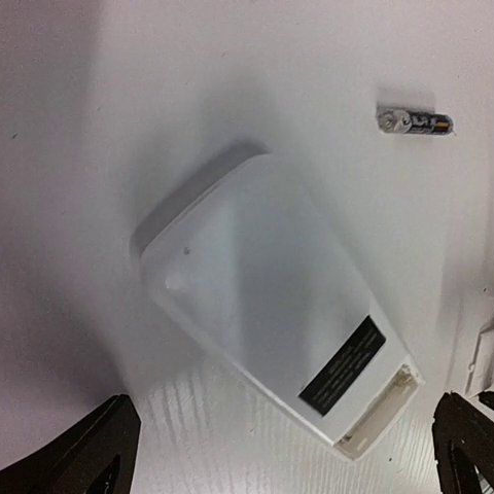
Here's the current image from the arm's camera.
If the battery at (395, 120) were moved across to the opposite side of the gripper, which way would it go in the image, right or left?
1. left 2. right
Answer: 1. left
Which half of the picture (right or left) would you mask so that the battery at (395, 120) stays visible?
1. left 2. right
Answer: 1. left
